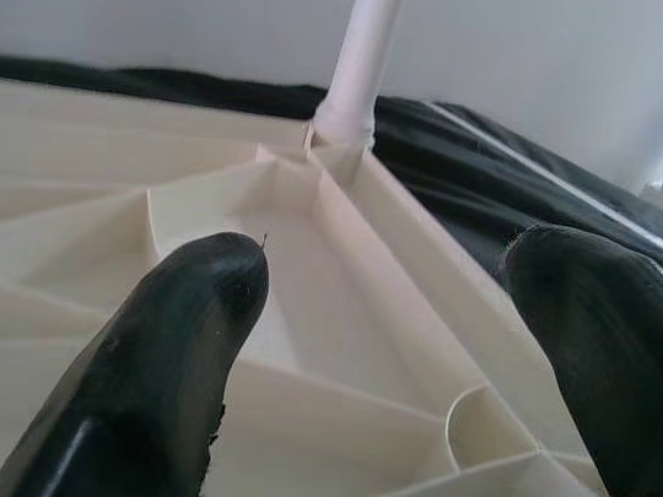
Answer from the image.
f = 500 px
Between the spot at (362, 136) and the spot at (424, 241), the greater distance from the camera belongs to the spot at (362, 136).
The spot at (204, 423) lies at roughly 7 centimeters from the camera.
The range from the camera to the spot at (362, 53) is 36 centimeters.
